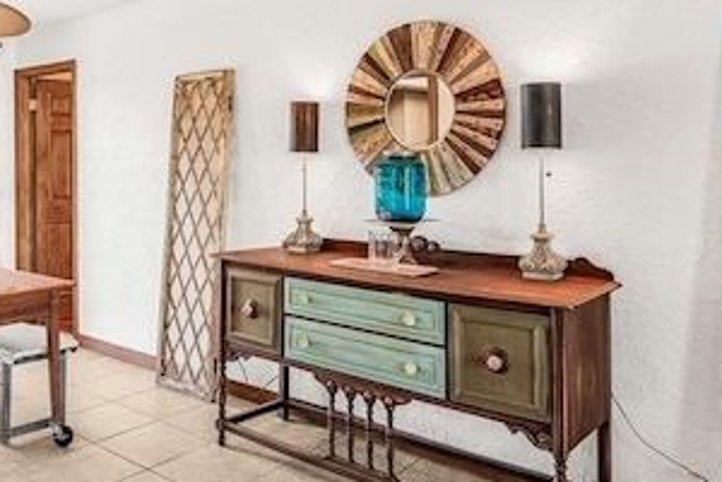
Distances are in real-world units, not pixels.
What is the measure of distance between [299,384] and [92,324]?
188 cm

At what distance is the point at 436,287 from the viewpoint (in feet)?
9.01

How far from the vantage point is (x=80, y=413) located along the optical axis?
12.7ft

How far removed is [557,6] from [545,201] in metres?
0.75

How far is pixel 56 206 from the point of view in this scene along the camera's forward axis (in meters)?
5.43

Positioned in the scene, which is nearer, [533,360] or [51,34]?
[533,360]

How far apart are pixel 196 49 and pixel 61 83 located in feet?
5.61

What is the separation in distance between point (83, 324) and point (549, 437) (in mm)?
3537

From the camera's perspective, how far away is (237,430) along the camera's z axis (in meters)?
3.45

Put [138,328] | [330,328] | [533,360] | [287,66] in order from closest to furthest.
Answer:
[533,360] < [330,328] < [287,66] < [138,328]

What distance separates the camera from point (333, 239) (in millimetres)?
3670

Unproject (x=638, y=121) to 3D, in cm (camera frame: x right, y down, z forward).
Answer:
(96, -43, 286)

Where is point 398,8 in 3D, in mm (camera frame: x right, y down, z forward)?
(158, -1046, 3384)

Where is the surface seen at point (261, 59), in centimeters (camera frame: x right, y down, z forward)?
(-53, -96, 390)

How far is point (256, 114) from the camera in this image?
3.96 meters

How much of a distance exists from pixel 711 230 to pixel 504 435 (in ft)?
3.71

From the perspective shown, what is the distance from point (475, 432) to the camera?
3358 millimetres

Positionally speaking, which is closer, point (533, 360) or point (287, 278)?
point (533, 360)

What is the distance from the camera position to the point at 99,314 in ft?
16.2

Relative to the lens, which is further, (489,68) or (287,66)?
(287,66)

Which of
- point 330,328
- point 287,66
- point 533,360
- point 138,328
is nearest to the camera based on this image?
point 533,360

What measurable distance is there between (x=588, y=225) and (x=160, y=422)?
2.23m

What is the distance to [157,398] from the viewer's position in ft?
13.6
